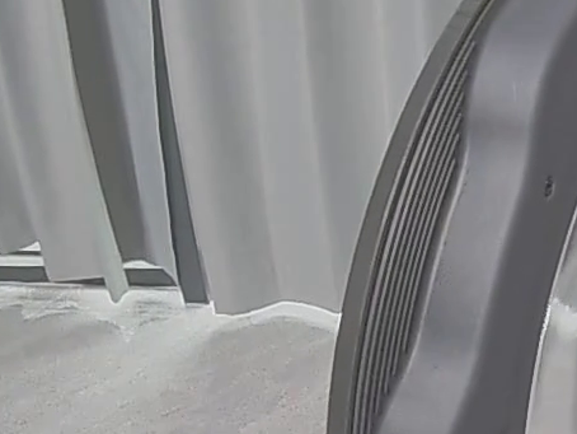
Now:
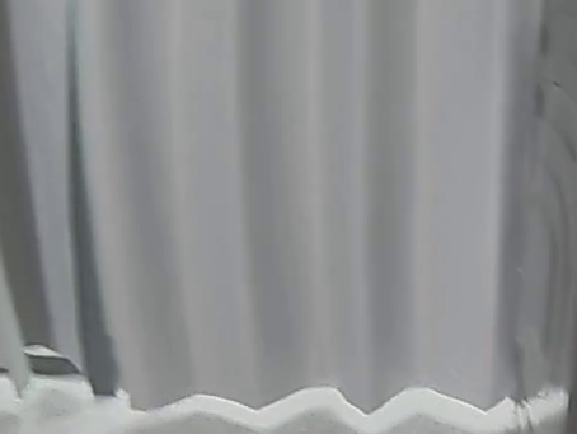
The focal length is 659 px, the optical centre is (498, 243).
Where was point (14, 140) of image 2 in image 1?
[107, 65]
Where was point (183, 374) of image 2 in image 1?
[267, 279]
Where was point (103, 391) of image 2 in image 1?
[194, 299]
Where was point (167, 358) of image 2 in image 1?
[251, 263]
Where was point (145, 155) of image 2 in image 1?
[224, 70]
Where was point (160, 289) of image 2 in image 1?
[243, 196]
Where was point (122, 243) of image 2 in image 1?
[206, 153]
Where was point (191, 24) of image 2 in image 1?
out of view
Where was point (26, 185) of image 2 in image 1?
[119, 106]
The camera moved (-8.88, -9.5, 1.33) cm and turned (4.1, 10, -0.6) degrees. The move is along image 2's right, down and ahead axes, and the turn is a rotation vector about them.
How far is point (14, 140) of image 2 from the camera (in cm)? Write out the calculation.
Same point in image 1: (107, 65)
Lens distortion: too large to triangulate
Estimated depth ≈ 102.3 cm
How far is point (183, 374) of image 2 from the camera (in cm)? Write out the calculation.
Same point in image 1: (267, 279)
Lens distortion: too large to triangulate
Estimated depth ≈ 118.6 cm
